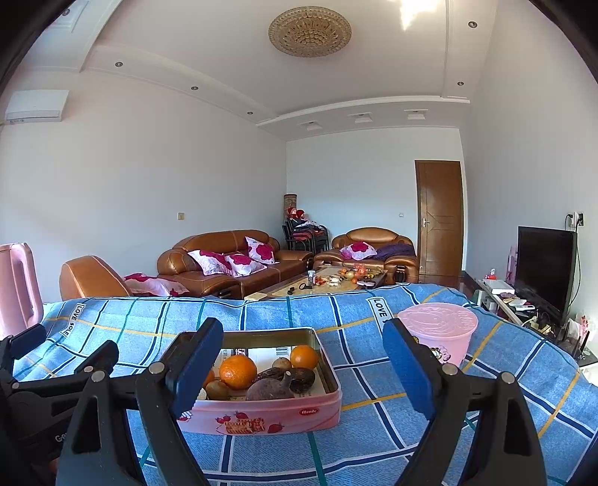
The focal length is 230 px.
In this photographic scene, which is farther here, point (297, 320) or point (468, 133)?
point (468, 133)

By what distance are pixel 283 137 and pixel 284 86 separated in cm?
173.9

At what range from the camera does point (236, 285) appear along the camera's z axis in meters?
2.173

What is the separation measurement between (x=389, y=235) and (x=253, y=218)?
7.595 ft

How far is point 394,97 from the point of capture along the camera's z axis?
2724 millimetres

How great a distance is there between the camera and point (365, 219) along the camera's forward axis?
13.630 ft

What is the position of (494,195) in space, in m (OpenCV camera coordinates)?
(2.649, -0.848, 2.239)

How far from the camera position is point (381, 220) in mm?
4043

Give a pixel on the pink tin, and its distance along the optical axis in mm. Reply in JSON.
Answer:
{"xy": [262, 415], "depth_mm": 166}

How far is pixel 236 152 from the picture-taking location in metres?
3.366

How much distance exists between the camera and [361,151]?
13.212 feet

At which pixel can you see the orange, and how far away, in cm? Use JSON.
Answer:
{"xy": [238, 371], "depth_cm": 23.6}

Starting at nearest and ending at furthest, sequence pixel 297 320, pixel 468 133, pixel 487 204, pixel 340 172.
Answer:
pixel 297 320 < pixel 487 204 < pixel 468 133 < pixel 340 172

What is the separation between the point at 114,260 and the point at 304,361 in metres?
2.477

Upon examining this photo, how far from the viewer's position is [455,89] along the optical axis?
2.058m

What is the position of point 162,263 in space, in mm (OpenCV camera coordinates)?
(-1561, 67, 2252)

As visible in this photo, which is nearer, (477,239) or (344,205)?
(477,239)

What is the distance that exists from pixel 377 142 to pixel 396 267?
2.528 meters

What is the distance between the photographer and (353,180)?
416.7 cm
